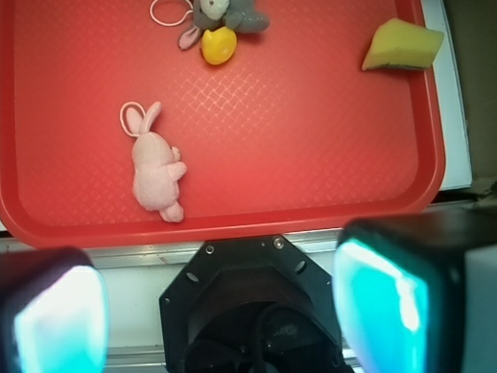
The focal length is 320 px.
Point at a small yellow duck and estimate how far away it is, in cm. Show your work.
Location: (217, 45)
Endpoints: (200, 51), (237, 42)
Size in pixels = sqrt((237 - 200)^2 + (51 - 42)^2) = 38 px
True size ≈ 3.4 cm
Distance from the camera = focal length * true size / size in pixels = 320 * 3.4 / 38 = 28.6 cm
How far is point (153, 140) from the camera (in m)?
0.269
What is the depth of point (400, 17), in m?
0.295
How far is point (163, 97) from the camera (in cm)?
29.2
